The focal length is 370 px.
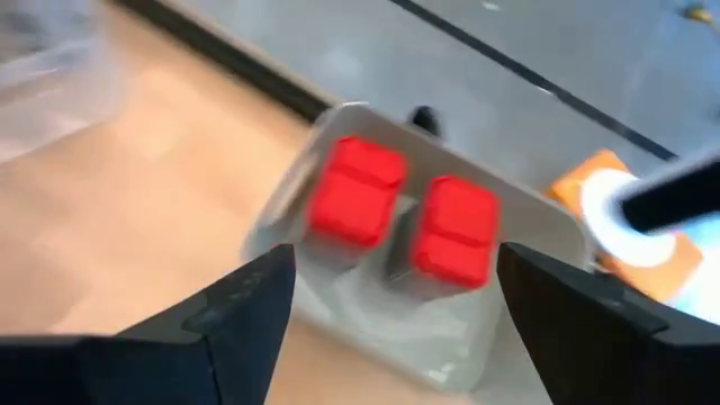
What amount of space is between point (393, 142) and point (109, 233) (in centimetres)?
21.3

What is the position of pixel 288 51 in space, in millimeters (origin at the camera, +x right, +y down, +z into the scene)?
(-66, -144, 343)

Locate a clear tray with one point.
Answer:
(336, 298)

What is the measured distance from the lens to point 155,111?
29.8 cm

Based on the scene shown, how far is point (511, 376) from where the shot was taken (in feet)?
0.82

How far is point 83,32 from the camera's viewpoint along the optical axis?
12.22 inches

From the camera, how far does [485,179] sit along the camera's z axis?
0.26 meters

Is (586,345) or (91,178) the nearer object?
(586,345)

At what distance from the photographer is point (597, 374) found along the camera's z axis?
6.8cm

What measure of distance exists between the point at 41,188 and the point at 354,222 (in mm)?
232

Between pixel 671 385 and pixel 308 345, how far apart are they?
23.5 cm

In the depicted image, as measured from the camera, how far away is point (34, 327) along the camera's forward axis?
0.23 m

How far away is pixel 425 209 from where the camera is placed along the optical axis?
0.23 meters

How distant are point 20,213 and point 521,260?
1.050ft

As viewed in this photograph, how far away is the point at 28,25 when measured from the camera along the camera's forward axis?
0.28m

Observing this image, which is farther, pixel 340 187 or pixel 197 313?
pixel 340 187

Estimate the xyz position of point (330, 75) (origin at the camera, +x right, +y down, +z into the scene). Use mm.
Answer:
(-27, -122, 346)
